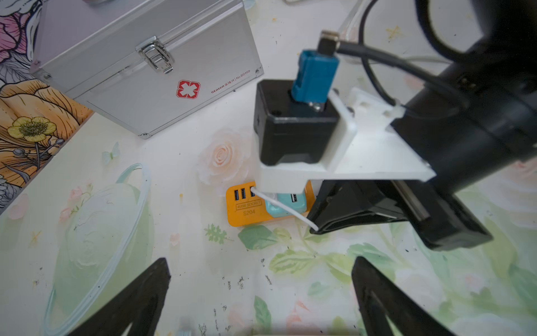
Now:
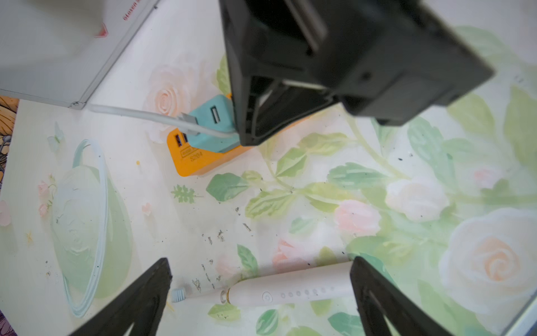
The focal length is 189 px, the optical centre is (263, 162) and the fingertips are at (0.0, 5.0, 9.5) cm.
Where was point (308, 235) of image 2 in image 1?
[324, 301]
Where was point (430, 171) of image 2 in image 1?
[430, 266]
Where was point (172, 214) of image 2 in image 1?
[198, 250]
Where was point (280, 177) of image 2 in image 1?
[307, 241]
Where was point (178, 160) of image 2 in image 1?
[232, 211]
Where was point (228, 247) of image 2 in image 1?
[245, 296]
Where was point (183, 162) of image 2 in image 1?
[236, 214]
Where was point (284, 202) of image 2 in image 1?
[307, 264]
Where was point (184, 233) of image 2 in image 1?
[205, 272]
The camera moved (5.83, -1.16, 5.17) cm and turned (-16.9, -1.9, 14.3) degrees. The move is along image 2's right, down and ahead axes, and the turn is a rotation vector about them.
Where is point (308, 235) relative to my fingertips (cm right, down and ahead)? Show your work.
Match in image 1: (324, 301)
Lens distortion: small
Without the rotation = (324, 301) rotated by (16.9, 1.9, -14.3) degrees = (344, 214)
Disparity in x = 344 - 308 = 36 px
Pixels from centre = 344 - 263 = 81 px
Depth = (focal length * move right - pixels from centre * move ahead) / disparity = (189 * 5.83 - 81 * 5.17) / 36 = (1101.87 - 418.77) / 36 = 683.1 / 36 = 19.0 cm
Right of the camera ≈ 4.6 cm
Down from the camera ≈ 6.9 cm
Offset = (right, down, depth) - fingertips = (4.6, 6.9, 19.0) - (0.0, 5.0, 9.5) = (4.6, 1.9, 9.5) cm
Between the fingers? no
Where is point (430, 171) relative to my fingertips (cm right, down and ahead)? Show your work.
Match in image 1: (430, 266)
Lens distortion: small
Without the rotation = (430, 266) rotated by (16.9, 1.9, -14.3) degrees = (441, 163)
Disparity in x = 441 - 430 = 11 px
Pixels from centre = 441 - 263 = 178 px
Depth = (focal length * move right - pixels from centre * move ahead) / disparity = (189 * 5.83 - 178 * 5.17) / 11 = (1101.87 - 920.26) / 11 = 181.61 / 11 = 16.5 cm
Right of the camera = (x - centre x) * depth / focal length = (430 - 263) * 16.5 / 189 = 14.6 cm
Down from the camera = (y - centre y) * depth / focal length = (171 - 162) * 16.5 / 189 = 0.8 cm
Offset = (right, down, depth) - fingertips = (14.6, 0.8, 16.5) - (0.0, 5.0, 9.5) = (14.6, -4.2, 7.0) cm
Between the fingers? no
